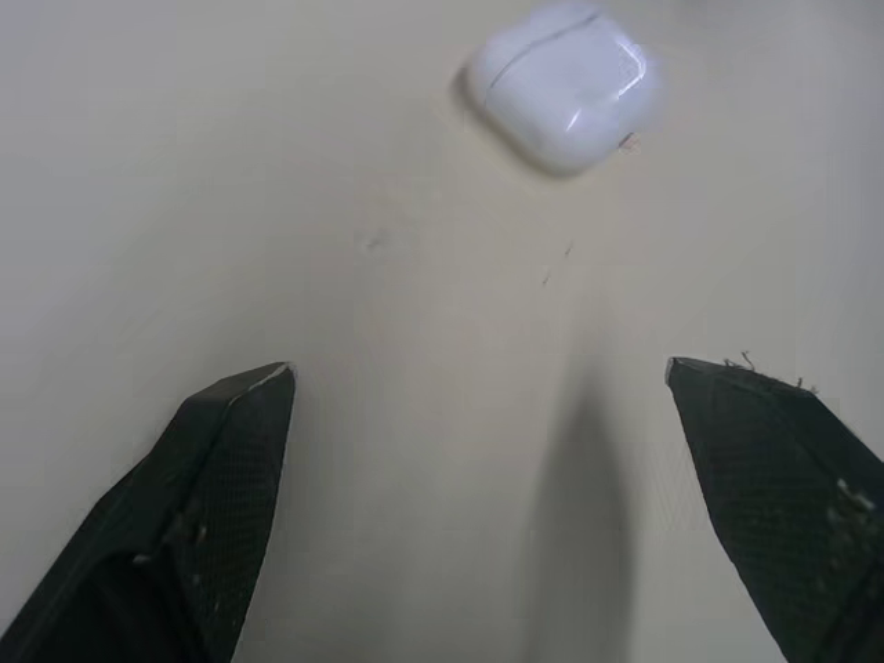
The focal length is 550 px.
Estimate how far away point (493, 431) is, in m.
0.115
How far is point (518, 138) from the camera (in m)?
0.153
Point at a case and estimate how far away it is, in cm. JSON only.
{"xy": [558, 84], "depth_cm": 15.1}
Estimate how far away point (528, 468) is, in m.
0.113
